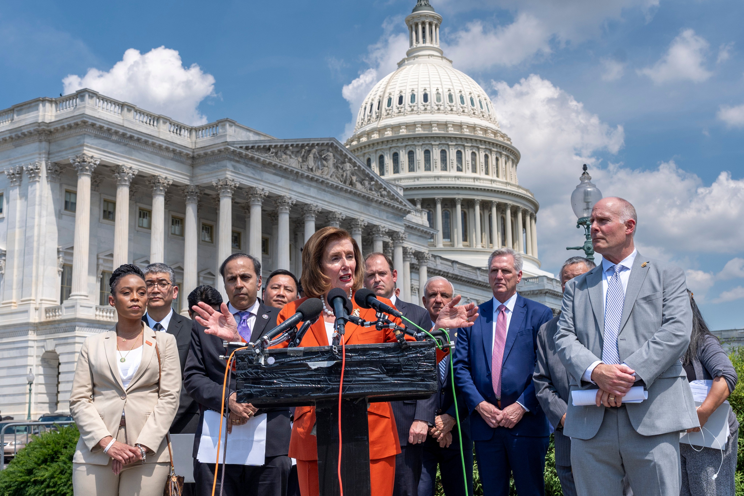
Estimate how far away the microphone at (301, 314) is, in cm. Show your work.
Opposite edges: (263, 344), (318, 298)
Actual size parallel to the image plane ~ 40.1 cm
Apparent size = sqrt((318 - 263)**2 + (344 - 298)**2) = 72 px
Focal length ~ 770 px
Depth = focal length * actual size / apparent size = 770 * 40.1 / 72 = 428.8 cm
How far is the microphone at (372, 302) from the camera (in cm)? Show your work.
Opposite edges: (360, 288), (400, 317)
Actual size parallel to the image plane ~ 28.5 cm
Apparent size = sqrt((400 - 360)**2 + (317 - 288)**2) = 49 px
Depth = focal length * actual size / apparent size = 770 * 28.5 / 49 = 447.9 cm
